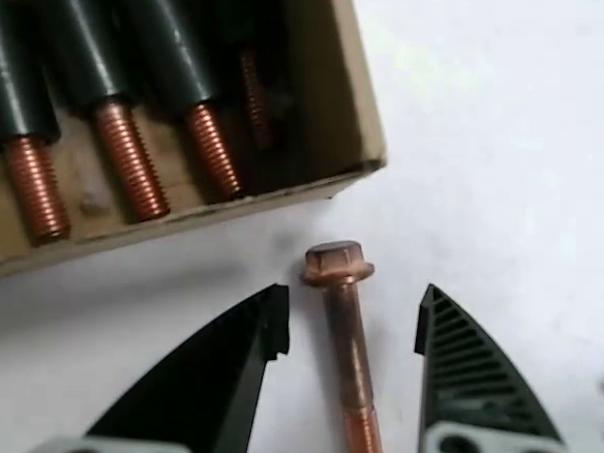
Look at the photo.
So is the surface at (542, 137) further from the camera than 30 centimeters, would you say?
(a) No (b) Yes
a
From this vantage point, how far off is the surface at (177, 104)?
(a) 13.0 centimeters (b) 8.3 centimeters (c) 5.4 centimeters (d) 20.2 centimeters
a
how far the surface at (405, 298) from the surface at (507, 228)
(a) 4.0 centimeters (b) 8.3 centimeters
a
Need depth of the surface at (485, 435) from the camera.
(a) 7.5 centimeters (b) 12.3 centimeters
a
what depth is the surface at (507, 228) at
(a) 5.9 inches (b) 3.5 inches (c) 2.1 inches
a
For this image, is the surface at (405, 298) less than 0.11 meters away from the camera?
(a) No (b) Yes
a
